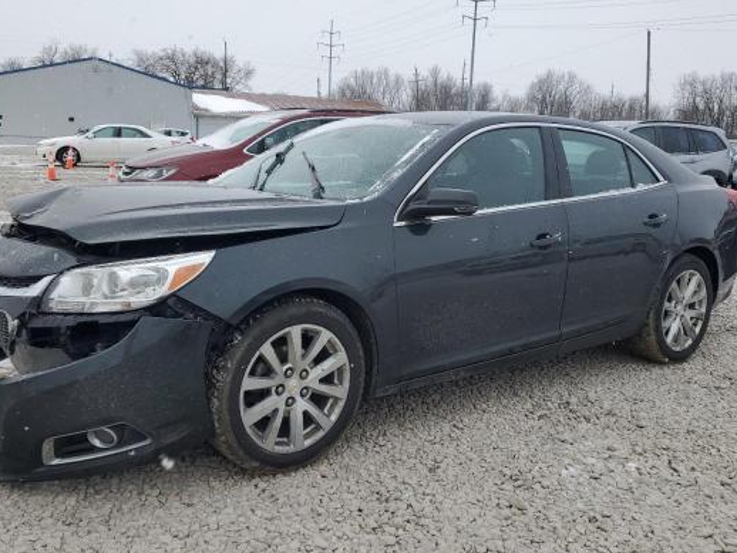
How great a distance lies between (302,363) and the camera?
2817mm

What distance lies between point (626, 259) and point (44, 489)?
3279mm

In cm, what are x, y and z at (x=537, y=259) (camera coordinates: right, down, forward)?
(88, -9, 356)

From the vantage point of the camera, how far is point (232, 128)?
996cm

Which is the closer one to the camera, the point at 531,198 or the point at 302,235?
the point at 302,235

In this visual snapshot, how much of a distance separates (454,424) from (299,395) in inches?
39.5

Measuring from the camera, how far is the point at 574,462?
3121mm

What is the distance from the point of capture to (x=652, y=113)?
3105 inches

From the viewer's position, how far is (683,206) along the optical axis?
14.6 feet

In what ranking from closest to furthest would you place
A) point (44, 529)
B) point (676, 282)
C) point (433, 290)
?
point (44, 529) < point (433, 290) < point (676, 282)

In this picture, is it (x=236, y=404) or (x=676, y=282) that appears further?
(x=676, y=282)

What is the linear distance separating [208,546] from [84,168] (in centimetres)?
2263

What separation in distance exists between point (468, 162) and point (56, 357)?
214 cm

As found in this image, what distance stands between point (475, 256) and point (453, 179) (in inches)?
16.0

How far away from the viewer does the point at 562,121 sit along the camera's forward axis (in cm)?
407

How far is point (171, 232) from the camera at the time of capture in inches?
101

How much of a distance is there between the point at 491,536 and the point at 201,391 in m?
1.22

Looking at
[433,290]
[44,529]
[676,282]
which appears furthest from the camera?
[676,282]

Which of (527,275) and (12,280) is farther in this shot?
(527,275)

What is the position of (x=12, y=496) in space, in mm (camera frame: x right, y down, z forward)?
(-1394, 862, 2614)

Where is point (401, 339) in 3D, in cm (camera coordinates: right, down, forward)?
(15, 29, 310)

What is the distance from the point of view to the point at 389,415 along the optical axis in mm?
3551

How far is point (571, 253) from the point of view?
147 inches
